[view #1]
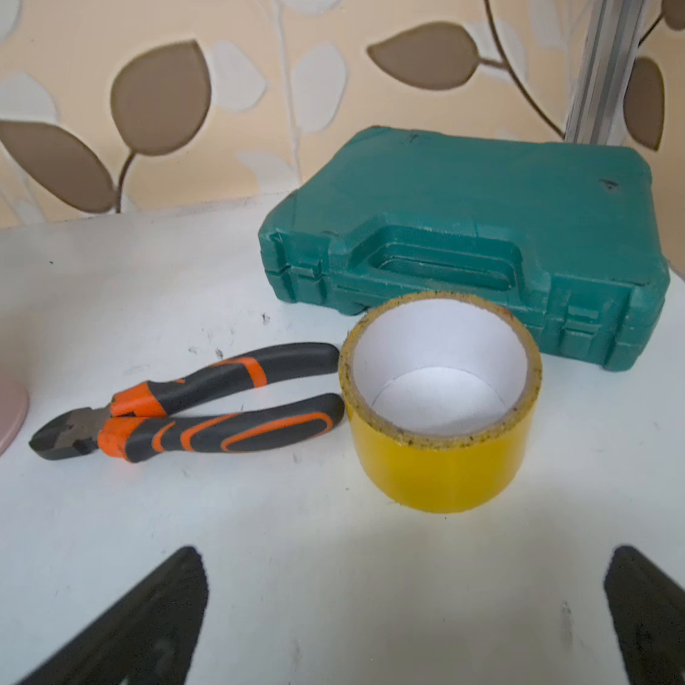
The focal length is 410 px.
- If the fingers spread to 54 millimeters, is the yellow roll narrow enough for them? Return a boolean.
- False
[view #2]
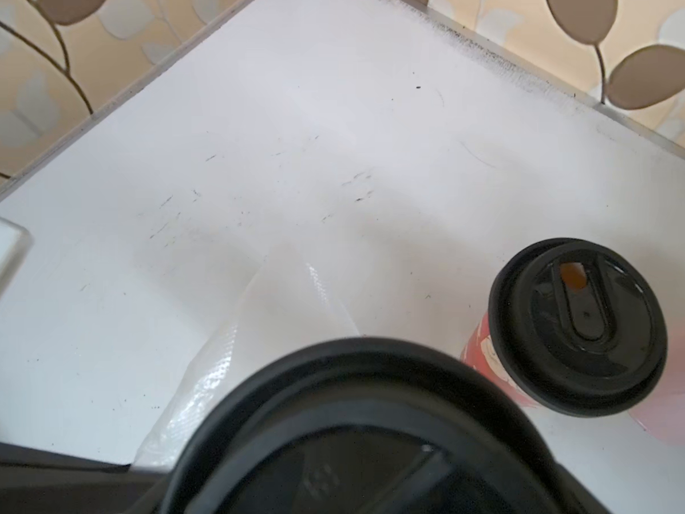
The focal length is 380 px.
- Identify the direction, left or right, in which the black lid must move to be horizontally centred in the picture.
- Left
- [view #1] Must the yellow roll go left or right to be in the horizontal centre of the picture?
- Left
